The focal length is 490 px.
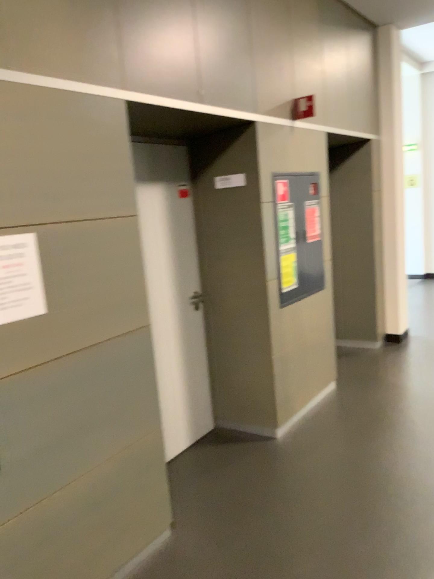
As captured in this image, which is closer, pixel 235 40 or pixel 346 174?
pixel 235 40

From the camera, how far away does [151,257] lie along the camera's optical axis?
2.90 meters

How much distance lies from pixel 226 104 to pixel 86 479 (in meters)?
2.00

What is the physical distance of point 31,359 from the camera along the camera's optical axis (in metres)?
1.74

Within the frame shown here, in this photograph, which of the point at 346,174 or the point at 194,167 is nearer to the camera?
the point at 194,167

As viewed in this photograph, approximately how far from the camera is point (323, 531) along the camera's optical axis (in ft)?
7.71

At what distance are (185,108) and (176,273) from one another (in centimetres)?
110

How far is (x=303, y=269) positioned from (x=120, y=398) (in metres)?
1.87

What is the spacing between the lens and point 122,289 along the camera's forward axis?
6.84ft

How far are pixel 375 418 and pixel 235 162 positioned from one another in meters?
2.03

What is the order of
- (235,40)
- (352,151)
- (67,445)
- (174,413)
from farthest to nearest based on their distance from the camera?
(352,151), (174,413), (235,40), (67,445)

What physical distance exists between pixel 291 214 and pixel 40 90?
1.98m

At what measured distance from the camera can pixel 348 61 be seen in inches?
159

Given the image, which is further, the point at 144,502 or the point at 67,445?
the point at 144,502

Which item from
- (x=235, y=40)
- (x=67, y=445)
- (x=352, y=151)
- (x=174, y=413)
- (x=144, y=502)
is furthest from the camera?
(x=352, y=151)

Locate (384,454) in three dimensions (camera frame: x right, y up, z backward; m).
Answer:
(1.03, -1.05, -2.97)

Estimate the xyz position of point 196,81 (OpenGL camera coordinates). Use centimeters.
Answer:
(-10, 102, -246)

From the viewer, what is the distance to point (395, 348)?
4941 millimetres

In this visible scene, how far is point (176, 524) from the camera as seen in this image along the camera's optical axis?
2.48 metres

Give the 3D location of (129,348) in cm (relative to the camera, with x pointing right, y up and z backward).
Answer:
(-38, -29, -213)

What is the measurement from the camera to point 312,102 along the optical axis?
3500 millimetres

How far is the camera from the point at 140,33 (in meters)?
2.13

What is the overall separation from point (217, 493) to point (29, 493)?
1.26m
